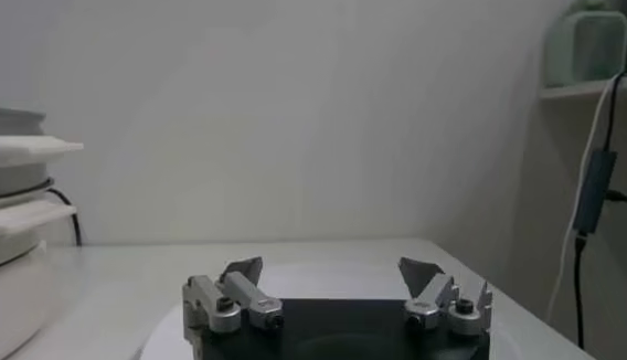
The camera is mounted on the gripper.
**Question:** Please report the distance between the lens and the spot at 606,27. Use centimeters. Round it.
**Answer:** 62 centimeters.

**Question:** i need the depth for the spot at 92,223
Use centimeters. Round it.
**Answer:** Its depth is about 63 centimeters.

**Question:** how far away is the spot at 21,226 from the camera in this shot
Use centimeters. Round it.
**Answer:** The camera is 29 centimeters from the spot at 21,226.

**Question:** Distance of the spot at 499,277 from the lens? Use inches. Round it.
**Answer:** Estimated at 29 inches.

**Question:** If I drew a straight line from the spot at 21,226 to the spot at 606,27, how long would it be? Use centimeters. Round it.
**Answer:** Around 87 centimeters.

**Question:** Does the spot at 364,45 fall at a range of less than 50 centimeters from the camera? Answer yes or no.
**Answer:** no

